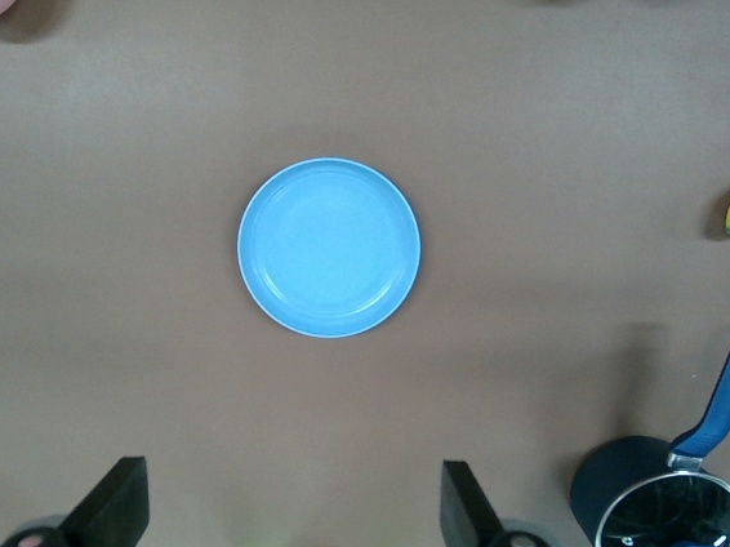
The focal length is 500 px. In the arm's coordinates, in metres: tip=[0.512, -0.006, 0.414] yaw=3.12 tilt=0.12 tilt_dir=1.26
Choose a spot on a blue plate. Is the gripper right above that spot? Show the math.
Blue plate: at (330, 238)
Going straight down, the gripper lands at: (331, 258)
Offset right in the image ≈ 0.000 m
Offset up in the image ≈ 0.023 m
Image right, in the arm's axes = (cos(yaw), sin(yaw)) = (cos(3.12), sin(3.12)) = (-1.000, 0.022)
Image up, in the arm's axes = (-sin(yaw), cos(yaw)) = (-0.022, -1.000)
Move = offset right × image right + offset up × image up = 0.000 × (-1.000, 0.022) + 0.023 × (-0.022, -1.000) = (-0.001, -0.023) m
Target = tip + move = (0.512, -0.006) + (-0.001, -0.023) = (0.511, -0.029) m
Length of the move = √((-0.001)² + (-0.023)²) = 0.023 m
Lined up (within 0.02 m)? 0.023 ≥ 0.02, so no
